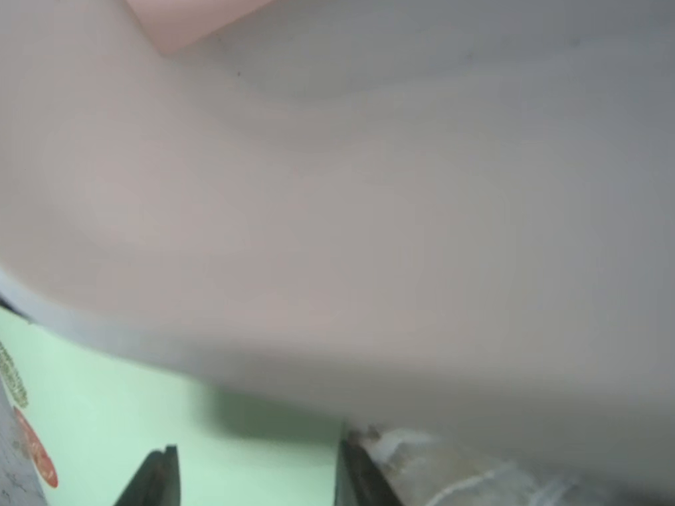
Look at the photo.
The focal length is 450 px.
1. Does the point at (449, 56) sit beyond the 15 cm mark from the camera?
no
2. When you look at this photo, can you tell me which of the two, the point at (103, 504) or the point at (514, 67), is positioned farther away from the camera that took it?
the point at (103, 504)
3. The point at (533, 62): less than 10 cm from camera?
yes
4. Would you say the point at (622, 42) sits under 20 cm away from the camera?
yes
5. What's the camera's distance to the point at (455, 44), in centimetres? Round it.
8 cm
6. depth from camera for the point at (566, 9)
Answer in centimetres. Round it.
7 cm
